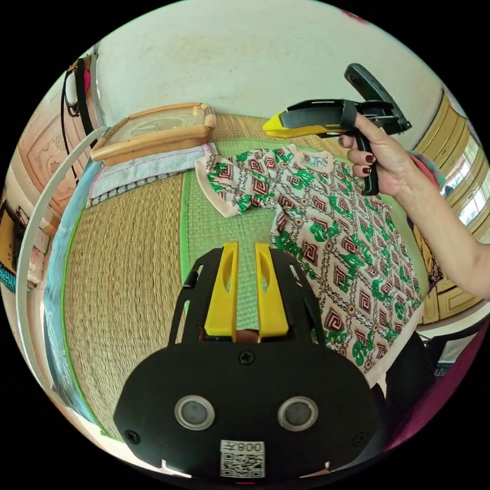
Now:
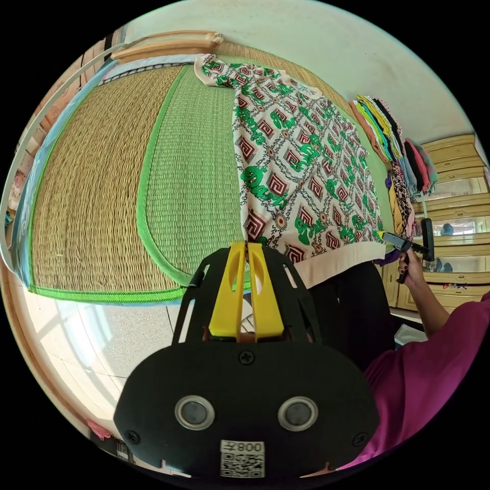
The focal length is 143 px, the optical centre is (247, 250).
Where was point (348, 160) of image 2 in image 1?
[381, 239]
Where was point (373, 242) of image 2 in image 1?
[413, 314]
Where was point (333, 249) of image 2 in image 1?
[381, 357]
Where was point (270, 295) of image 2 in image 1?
moved
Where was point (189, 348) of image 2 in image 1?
on the gripper
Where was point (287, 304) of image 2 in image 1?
on the gripper
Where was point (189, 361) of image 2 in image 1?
on the gripper
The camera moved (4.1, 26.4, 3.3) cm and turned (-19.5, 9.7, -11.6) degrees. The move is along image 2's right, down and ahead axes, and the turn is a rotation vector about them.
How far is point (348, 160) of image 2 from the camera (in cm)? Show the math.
In image 1: (381, 239)
Lens distortion: too large to triangulate
Depth ≈ 41.2 cm
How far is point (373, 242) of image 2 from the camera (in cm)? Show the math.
In image 1: (413, 314)
Lens distortion: too large to triangulate
Depth ≈ 41.7 cm
